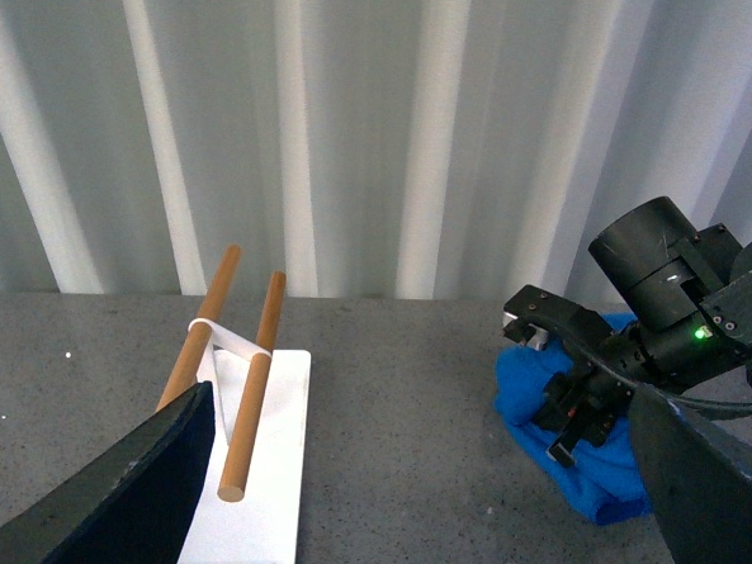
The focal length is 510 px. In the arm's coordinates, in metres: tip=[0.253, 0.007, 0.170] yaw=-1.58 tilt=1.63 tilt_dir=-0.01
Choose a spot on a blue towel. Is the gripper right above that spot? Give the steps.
Blue towel: pixel (604, 487)
Where the gripper would land: below the picture
Offset right in the picture ~ 0.159 m
Offset up in the picture ~ 0.171 m
Picture right, in the arm's axes = (cos(yaw), sin(yaw)) = (cos(-1.58), sin(-1.58)) = (-0.009, -1.000)
Picture up, in the arm's axes = (-sin(yaw), cos(yaw)) = (1.000, -0.009)
Move = offset right * picture right + offset up * picture up = 0.159 * (-0.009, -1.000) + 0.171 * (1.000, -0.009) = (0.170, -0.161) m
New position = tip + move = (0.253, 0.007) + (0.170, -0.161) = (0.423, -0.154) m
Distance to move = sqrt(0.170**2 + (-0.161)**2) = 0.234 m
Lined up (within 0.02 m)? 0.234 >= 0.02, so no
